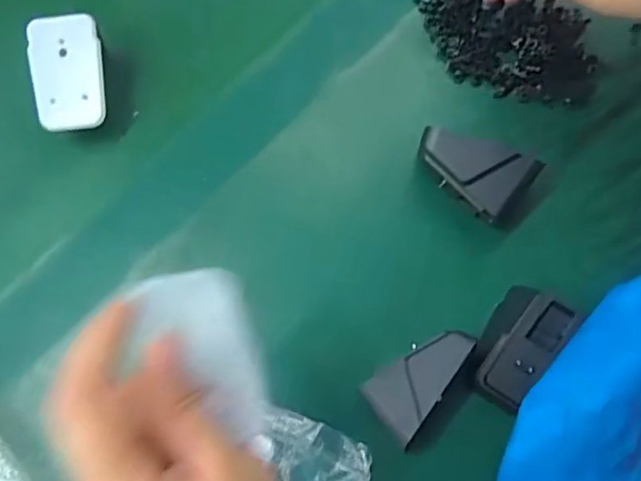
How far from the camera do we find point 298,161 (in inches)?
14.38

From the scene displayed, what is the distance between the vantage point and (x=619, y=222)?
33.6 cm

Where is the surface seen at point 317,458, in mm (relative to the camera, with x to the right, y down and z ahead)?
(-2, 121, 298)

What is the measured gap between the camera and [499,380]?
29.5cm

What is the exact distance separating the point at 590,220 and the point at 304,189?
17.9 cm

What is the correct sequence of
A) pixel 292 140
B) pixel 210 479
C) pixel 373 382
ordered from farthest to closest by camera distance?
pixel 292 140 → pixel 373 382 → pixel 210 479

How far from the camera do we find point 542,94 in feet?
1.18

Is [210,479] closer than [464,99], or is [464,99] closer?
[210,479]

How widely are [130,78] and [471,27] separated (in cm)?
23.3

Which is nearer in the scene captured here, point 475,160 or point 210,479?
point 210,479

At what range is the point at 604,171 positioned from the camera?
34.5cm

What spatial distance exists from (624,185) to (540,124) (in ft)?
0.21

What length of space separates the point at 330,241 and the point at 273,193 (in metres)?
0.05

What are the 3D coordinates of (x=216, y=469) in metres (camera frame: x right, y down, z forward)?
(-0.035, 0.076, 0.178)

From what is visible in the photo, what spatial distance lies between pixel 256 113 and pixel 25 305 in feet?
0.61

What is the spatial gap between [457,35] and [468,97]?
4.5 centimetres

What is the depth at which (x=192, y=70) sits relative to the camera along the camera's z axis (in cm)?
38.8

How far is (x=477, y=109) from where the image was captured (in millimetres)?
359

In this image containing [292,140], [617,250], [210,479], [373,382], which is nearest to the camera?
[210,479]

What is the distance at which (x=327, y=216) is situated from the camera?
360 mm

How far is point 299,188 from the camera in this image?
1.193 ft

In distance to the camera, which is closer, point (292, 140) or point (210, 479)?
point (210, 479)

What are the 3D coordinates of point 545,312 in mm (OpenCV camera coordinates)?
(120, 38, 292)
